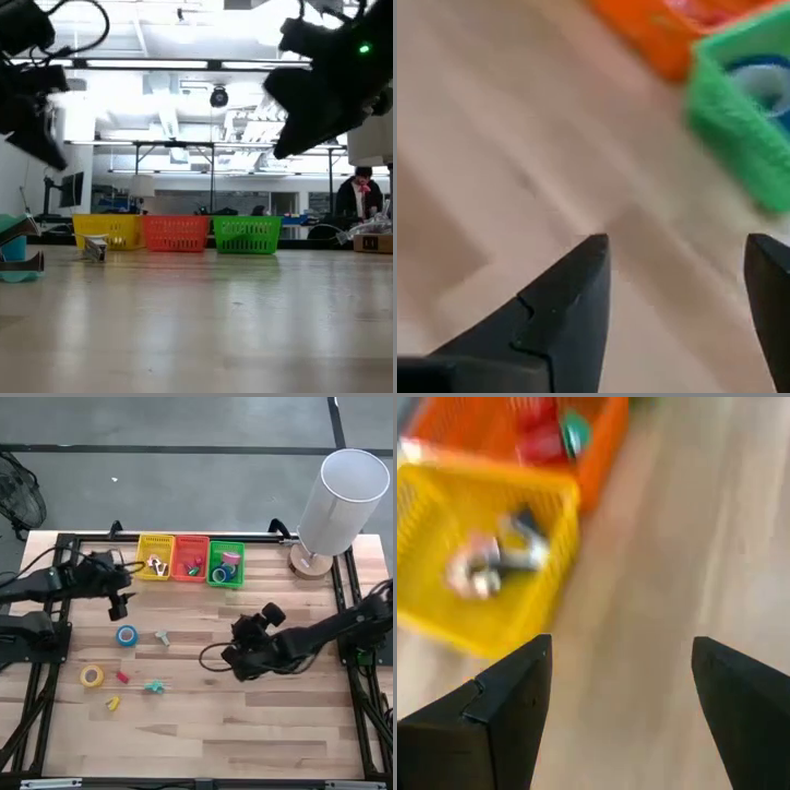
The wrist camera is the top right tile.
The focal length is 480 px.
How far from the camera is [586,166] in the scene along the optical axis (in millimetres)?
269

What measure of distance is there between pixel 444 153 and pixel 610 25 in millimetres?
157

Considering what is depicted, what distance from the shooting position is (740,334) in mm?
240

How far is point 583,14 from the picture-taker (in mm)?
335

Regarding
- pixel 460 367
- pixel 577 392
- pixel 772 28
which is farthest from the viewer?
pixel 772 28

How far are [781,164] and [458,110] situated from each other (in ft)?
0.59

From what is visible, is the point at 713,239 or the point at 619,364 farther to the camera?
the point at 713,239

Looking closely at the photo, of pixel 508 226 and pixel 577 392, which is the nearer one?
pixel 577 392

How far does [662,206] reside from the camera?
26.8 centimetres

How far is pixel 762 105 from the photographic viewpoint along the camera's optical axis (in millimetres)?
294

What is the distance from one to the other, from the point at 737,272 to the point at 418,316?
6.27 inches

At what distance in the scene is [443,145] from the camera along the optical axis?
254mm

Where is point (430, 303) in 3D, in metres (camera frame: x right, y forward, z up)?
(-0.068, 0.213, -0.045)

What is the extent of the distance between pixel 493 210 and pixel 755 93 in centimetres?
17.7

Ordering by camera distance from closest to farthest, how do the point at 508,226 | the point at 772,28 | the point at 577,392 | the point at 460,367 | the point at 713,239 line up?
the point at 460,367
the point at 577,392
the point at 508,226
the point at 713,239
the point at 772,28

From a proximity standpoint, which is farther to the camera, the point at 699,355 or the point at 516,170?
the point at 516,170

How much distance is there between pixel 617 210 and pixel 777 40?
184 millimetres

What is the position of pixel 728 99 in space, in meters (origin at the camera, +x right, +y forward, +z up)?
(0.075, 0.256, 0.054)

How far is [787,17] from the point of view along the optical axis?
1.024 ft

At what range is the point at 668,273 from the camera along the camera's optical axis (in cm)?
24.7

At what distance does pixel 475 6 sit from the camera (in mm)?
311

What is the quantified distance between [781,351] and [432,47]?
0.26m

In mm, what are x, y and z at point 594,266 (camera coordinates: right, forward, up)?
(0, 88, -13)
